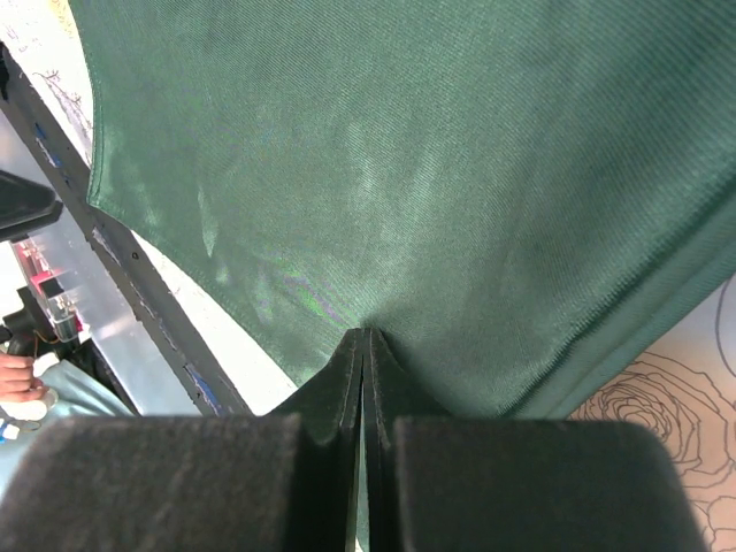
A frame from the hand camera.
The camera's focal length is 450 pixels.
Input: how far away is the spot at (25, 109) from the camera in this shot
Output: about 13.8 inches
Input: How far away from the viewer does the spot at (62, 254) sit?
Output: about 21.7 inches
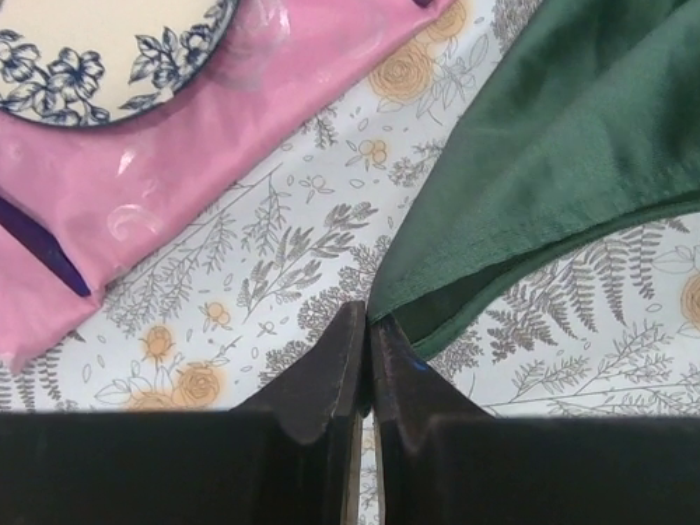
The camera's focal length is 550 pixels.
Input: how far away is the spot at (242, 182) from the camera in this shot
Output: about 13.8 inches
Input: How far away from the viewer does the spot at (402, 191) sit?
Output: about 13.3 inches
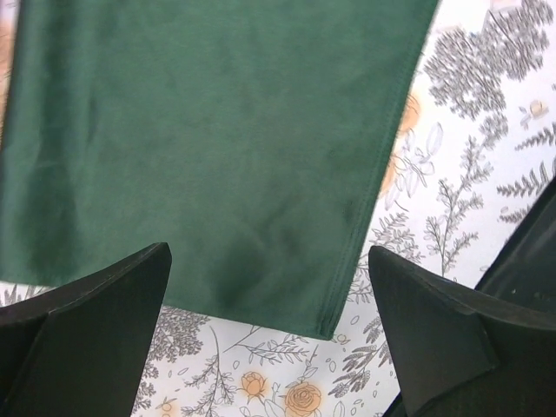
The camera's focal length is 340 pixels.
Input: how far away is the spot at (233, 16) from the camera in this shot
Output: about 8.0 inches
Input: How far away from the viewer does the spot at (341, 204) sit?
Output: about 8.8 inches
